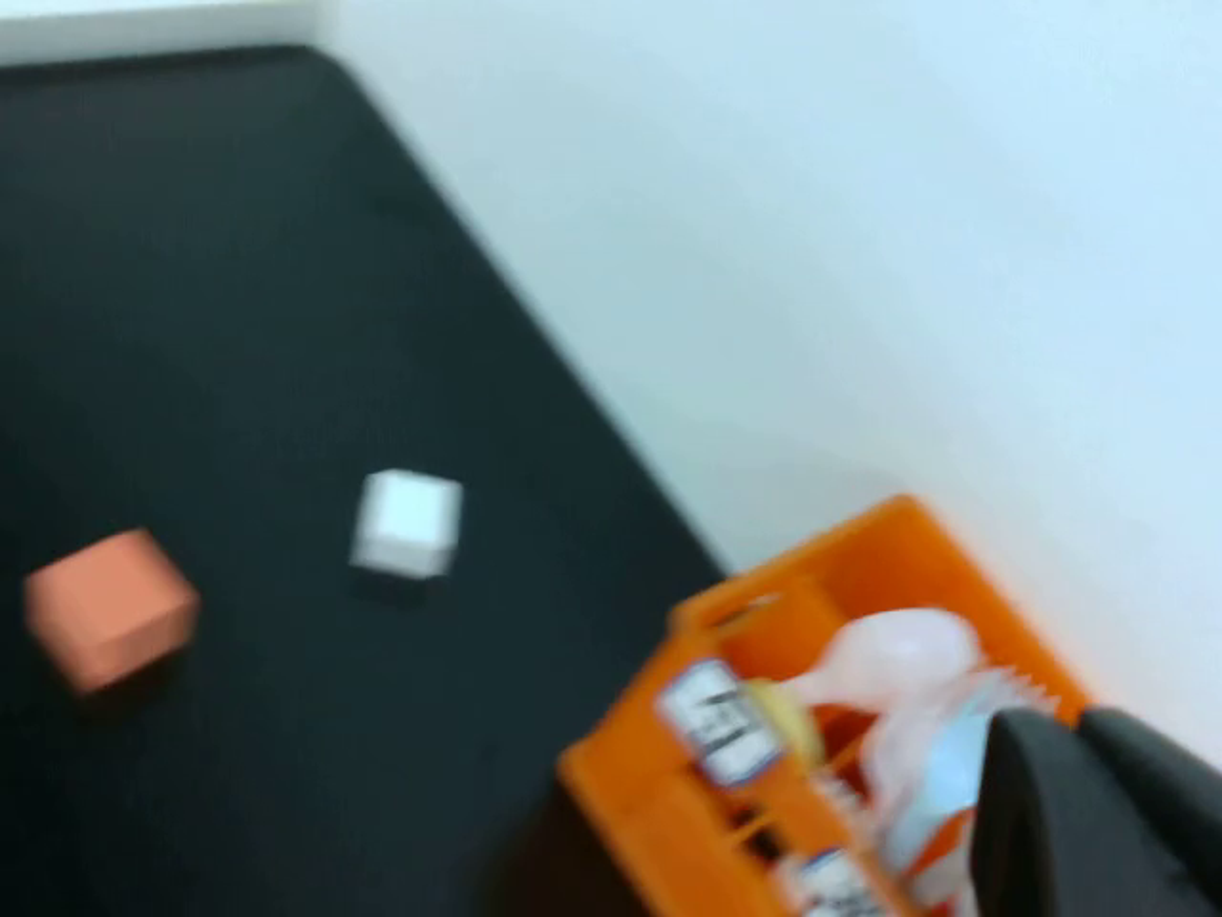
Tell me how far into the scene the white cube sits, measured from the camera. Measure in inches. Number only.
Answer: 19.7
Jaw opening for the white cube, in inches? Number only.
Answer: 1.7
